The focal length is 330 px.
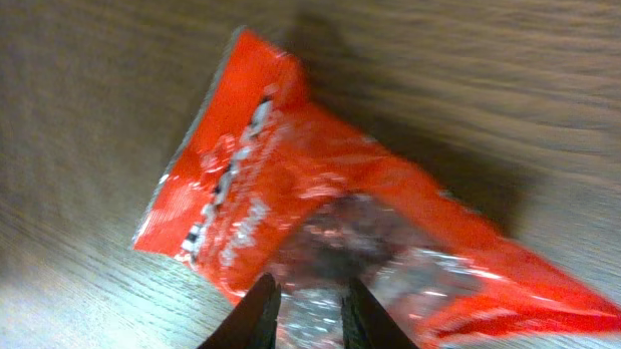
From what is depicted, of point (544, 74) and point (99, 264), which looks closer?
point (544, 74)

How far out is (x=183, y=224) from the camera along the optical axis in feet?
0.49

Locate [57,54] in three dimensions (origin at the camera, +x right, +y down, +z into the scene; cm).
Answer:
(-16.1, -7.7, 20.4)

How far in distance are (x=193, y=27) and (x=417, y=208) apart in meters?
0.14

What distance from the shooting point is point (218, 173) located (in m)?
0.14

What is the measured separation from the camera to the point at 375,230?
0.11 meters

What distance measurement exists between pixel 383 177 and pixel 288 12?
0.286ft

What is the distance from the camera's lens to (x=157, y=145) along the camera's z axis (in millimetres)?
186

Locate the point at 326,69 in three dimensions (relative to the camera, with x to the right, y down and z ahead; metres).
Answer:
(0.007, -0.046, 0.141)

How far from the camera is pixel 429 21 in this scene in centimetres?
12.3

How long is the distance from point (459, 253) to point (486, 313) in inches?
0.85

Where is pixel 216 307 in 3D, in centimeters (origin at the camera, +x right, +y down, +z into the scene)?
(-5.6, 7.8, 19.1)

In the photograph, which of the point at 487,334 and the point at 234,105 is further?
the point at 234,105

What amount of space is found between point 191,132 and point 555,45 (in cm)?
14.2

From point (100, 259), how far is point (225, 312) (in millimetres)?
105

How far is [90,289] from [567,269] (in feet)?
0.94

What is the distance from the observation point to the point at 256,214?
119mm

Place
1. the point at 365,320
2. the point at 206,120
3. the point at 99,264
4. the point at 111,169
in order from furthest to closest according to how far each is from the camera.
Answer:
the point at 99,264
the point at 111,169
the point at 206,120
the point at 365,320

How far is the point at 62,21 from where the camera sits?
0.646 ft

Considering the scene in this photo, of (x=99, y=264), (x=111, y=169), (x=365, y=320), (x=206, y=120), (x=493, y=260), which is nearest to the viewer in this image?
(x=365, y=320)

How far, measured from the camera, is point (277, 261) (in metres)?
0.12

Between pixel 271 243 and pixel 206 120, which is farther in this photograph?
pixel 206 120

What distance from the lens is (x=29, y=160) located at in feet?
0.77
